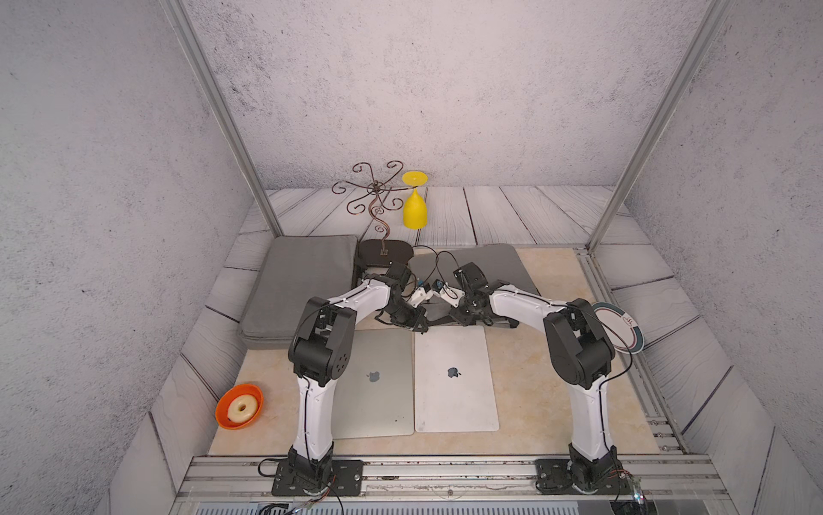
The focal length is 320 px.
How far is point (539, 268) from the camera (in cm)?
117.7
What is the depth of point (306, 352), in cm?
55.8
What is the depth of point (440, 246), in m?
1.277
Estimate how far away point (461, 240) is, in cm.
126.0
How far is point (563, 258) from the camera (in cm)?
120.9
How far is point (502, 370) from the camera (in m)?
0.914
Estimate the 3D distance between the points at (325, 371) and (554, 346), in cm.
39.6
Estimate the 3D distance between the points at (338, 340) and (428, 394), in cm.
41.1
